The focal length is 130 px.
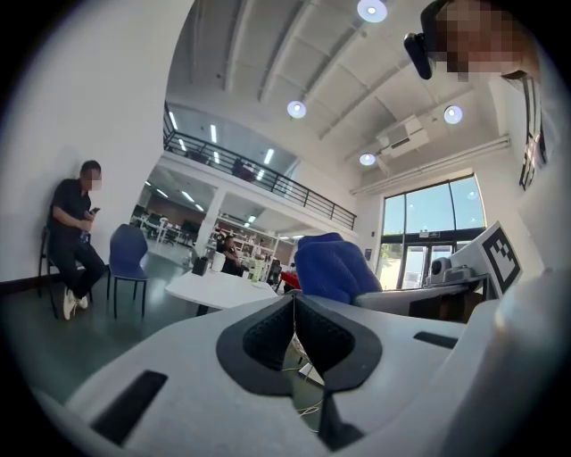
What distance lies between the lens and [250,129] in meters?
4.068

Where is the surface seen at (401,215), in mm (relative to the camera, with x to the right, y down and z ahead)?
(4026, -465, 4140)

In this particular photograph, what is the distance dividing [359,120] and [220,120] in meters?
4.915

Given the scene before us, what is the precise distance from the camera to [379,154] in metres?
3.856

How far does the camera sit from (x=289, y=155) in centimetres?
579.1

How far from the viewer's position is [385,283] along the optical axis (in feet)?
12.420

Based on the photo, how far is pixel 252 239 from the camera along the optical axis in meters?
3.814

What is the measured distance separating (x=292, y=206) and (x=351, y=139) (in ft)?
12.054

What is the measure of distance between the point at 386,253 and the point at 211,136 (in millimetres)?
9149

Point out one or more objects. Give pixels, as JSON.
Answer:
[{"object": "blue cloth", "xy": [333, 268]}]

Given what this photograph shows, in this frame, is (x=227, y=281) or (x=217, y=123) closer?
(x=227, y=281)

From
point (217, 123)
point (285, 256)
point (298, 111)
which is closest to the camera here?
point (298, 111)

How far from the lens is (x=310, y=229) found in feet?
18.045

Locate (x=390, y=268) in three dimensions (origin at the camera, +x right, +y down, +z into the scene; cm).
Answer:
(337.0, 135.9, 388.9)

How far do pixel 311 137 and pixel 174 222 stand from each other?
26.310 feet

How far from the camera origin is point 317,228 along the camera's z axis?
4.743m

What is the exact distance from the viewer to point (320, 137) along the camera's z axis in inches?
199.32

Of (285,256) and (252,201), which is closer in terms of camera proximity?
(252,201)
